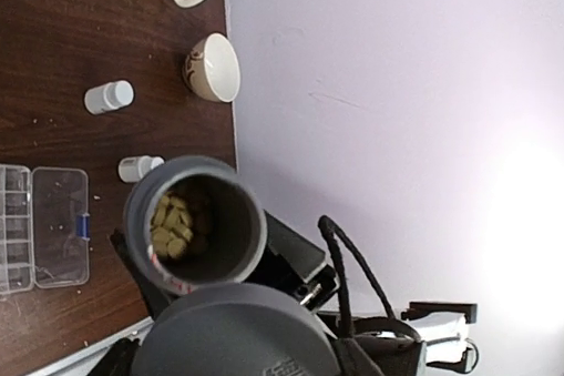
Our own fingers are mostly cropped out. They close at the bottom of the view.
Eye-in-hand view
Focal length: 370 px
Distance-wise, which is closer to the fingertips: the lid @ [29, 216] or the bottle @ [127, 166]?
the lid
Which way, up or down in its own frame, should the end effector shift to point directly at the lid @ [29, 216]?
down
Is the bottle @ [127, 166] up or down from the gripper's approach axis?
down
